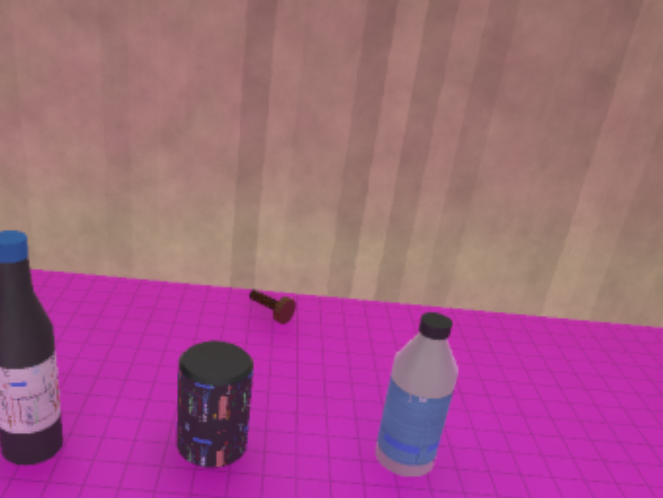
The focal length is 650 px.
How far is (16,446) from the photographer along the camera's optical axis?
0.589 metres

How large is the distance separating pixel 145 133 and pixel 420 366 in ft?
2.278

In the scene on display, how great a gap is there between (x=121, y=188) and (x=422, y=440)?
0.735m

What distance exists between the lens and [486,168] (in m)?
1.151

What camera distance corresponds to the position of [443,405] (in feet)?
2.082

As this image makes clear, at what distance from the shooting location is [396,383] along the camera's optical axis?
0.636 metres

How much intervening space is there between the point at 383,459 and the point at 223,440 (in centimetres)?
17.2

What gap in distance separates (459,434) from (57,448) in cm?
43.7

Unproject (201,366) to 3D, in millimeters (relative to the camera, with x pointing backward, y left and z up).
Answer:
(-606, 124, -112)

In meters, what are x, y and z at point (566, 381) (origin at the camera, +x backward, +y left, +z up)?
(-0.870, -0.308, -0.175)

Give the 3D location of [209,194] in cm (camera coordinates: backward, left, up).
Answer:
(-114.4, 21.7, 9.7)

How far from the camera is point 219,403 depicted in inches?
23.50

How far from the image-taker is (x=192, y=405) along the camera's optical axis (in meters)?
0.601

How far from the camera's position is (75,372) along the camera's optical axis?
744mm

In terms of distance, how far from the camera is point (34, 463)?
602 mm

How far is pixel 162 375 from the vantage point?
0.761 m
